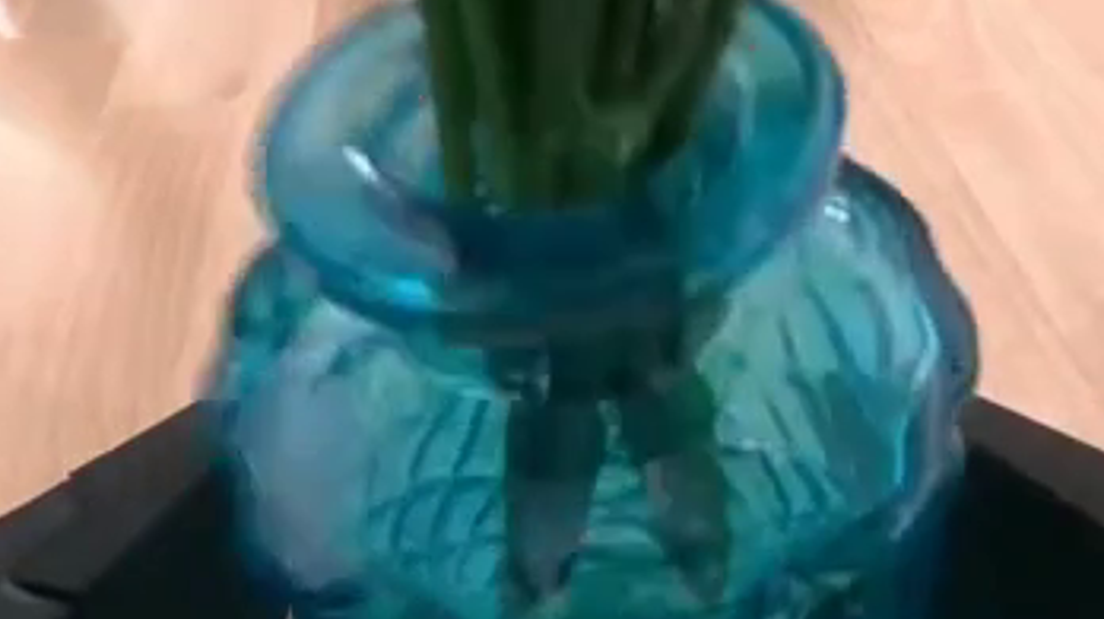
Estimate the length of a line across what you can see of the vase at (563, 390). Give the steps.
Actual size ≈ 6.1 cm
Opposite edges: (207, 396), (972, 385)
Size in pixels = √((972 − 207)² + (396 − 385)²) = 765 px
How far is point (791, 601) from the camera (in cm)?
7.1
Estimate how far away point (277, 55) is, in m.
0.330
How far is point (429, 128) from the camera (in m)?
0.074
